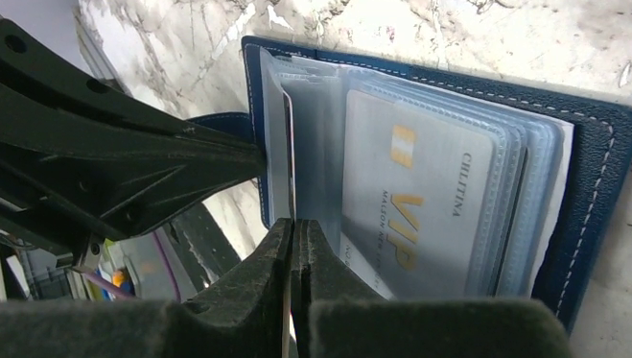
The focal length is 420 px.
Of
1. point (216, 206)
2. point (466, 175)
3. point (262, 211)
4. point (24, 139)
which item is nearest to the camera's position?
point (466, 175)

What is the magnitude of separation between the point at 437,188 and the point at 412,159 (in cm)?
1.1

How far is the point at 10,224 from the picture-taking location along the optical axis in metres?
0.172

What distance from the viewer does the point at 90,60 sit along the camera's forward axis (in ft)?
1.965

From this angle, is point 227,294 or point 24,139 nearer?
point 227,294

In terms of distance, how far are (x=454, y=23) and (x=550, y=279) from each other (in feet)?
0.229

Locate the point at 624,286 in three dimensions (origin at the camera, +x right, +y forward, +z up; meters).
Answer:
(0.069, 0.092, -0.024)

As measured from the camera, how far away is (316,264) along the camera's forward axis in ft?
0.317

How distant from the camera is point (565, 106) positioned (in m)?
0.091

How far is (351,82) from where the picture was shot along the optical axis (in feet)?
0.453

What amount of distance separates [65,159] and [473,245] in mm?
165

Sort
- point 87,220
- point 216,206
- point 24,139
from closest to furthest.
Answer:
point 24,139 < point 87,220 < point 216,206

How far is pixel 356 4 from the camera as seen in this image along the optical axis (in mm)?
137

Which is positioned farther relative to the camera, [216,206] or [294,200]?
[216,206]

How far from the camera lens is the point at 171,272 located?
0.483m

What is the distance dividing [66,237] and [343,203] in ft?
0.447

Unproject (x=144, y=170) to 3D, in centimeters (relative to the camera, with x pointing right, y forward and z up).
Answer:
(-7.7, 18.7, 0.4)

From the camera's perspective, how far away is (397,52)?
0.128 m

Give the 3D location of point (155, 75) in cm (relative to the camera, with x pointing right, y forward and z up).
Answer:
(-13.5, 34.7, 8.7)

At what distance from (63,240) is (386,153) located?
0.520ft

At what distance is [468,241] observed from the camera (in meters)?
0.112

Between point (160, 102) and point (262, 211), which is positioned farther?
point (160, 102)

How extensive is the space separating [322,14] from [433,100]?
0.062 meters
